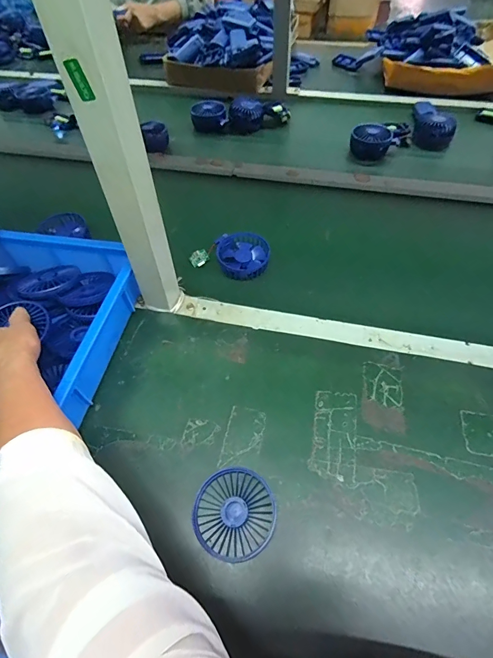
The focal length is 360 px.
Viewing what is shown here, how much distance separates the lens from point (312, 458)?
0.417 meters

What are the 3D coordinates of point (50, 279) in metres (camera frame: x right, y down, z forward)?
(-0.282, -0.072, 0.517)

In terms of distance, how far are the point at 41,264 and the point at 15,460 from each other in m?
0.385

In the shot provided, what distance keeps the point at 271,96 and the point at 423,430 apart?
3.112ft

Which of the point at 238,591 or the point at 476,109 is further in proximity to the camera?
the point at 476,109

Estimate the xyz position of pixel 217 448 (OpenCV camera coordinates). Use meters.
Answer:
(-0.034, 0.142, 0.427)

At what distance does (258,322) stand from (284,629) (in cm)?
34.8

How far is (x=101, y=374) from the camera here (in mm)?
469

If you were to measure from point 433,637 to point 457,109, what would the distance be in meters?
1.054

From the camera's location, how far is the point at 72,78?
297 mm

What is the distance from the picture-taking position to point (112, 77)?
30.2cm

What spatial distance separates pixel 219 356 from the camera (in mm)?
496

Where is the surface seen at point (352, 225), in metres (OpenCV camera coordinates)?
(0.195, -0.190, 0.658)

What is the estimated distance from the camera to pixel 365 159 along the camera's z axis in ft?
2.567

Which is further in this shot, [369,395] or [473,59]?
[473,59]

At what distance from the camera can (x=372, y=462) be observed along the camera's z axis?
16.21 inches

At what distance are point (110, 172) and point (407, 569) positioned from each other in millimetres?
496

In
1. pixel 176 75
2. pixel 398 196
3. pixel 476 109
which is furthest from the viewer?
pixel 176 75

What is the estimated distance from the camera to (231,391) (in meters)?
0.466

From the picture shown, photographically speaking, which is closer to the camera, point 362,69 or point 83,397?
point 83,397

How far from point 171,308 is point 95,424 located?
19.0cm

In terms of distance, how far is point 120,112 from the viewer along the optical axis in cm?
32.3

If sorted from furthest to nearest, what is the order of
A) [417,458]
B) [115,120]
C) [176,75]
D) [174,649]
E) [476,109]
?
1. [176,75]
2. [476,109]
3. [417,458]
4. [115,120]
5. [174,649]
